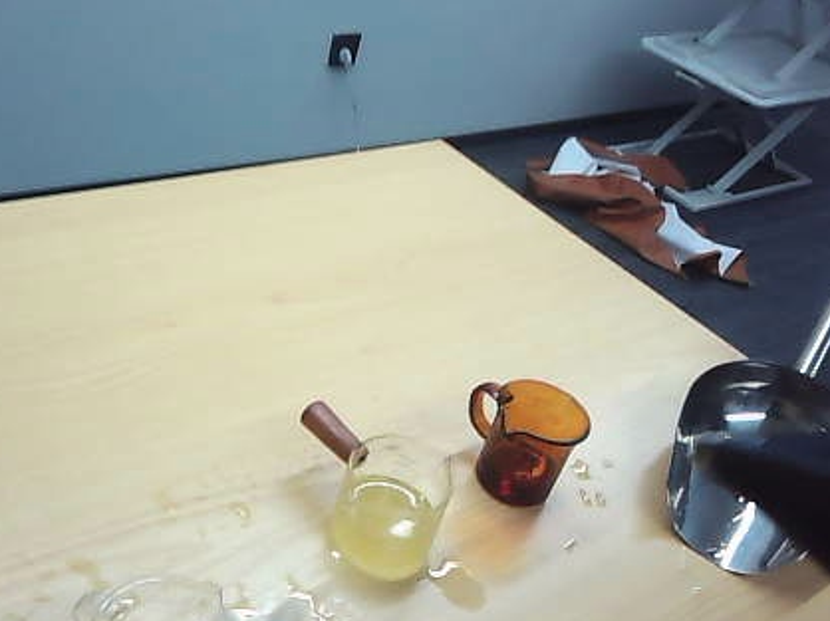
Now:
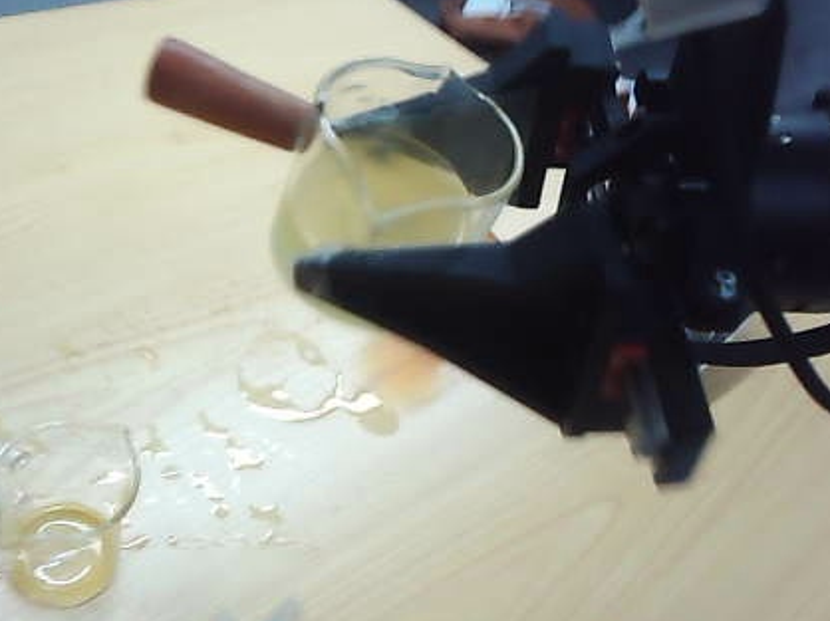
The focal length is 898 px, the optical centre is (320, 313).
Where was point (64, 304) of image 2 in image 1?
[165, 456]
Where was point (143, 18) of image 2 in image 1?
[255, 186]
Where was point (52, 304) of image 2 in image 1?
[154, 456]
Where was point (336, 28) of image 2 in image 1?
[430, 198]
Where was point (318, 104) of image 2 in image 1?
moved
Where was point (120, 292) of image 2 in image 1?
[217, 447]
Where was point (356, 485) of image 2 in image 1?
out of view
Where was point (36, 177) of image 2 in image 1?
[147, 332]
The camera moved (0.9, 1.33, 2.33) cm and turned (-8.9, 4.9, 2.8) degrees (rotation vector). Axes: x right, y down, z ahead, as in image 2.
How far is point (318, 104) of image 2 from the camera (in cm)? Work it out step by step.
In image 1: it moved, so can't triangulate
Depth by eye ≈ 25.1 cm
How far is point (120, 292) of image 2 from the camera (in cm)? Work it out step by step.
In image 1: (217, 447)
Lens distortion: small
Corrected for the turn = (217, 447) rotated by (8.9, -4.9, -2.8) degrees = (143, 314)
Parallax in x = 143 - 120 = 23 px
Pixels from centre = 143 - 320 = -177 px
Depth = (focal length · move right - pixels from centre · move ahead) / parallax = (898 · 0.9 - (-177) · 2.33) / 23 = (808.2 - (-412.41)) / 23 = 1220.61 / 23 = 53.1 cm
